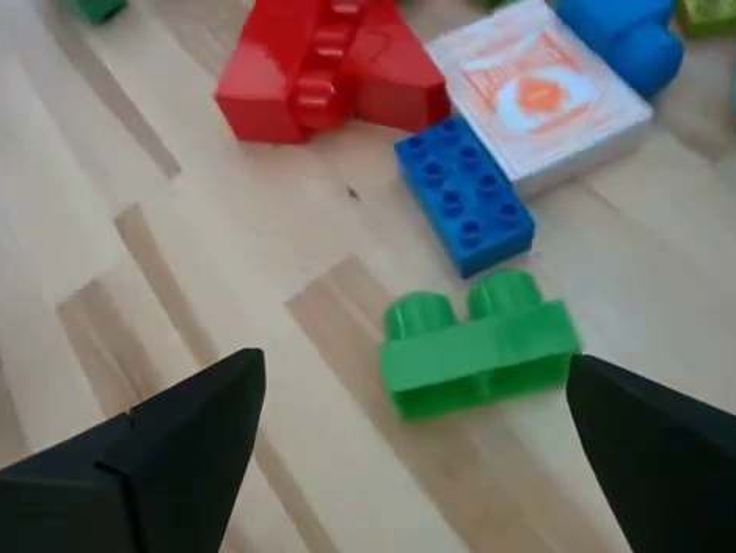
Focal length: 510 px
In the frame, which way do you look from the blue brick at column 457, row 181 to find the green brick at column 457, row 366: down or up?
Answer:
Down
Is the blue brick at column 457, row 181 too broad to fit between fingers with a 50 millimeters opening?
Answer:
No
